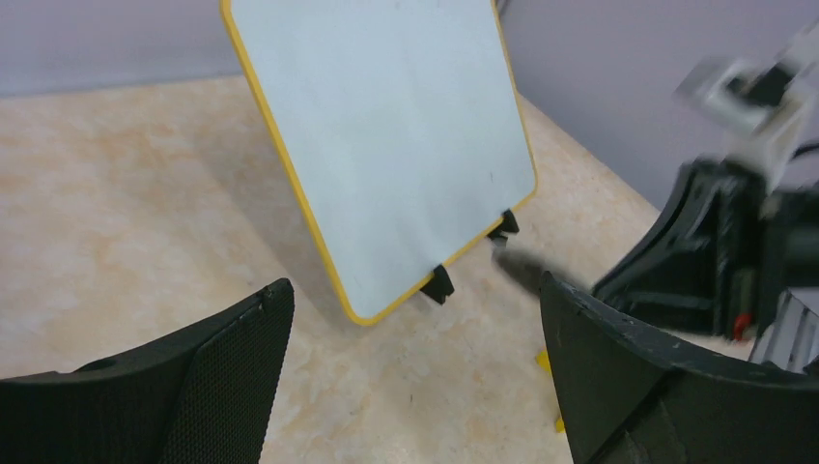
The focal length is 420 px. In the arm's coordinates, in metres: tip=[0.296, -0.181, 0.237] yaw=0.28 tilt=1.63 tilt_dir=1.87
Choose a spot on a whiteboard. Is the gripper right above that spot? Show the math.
Whiteboard: at (380, 76)
Where the gripper would land: (323, 461)
Error right in the image ≈ -0.015 m (measured in the arm's xy plane; from this camera angle, the point appears right of the landing spot)
Error up in the image ≈ 0.274 m
Image right, in the arm's axes = (cos(yaw), sin(yaw)) = (cos(0.28), sin(0.28)) = (0.961, 0.276)
Image up, in the arm's axes = (-sin(yaw), cos(yaw)) = (-0.276, 0.961)
Move = error right * image right + error up * image up = -0.015 * (0.961, 0.276) + 0.274 * (-0.276, 0.961) = (-0.090, 0.259) m
Target = tip + move = (0.296, -0.181) + (-0.090, 0.259) = (0.206, 0.078) m
Length of the move = sqrt((-0.090)^2 + 0.259^2) = 0.274 m
Lined up (within 0.02 m)? 0.274 >= 0.02, so no
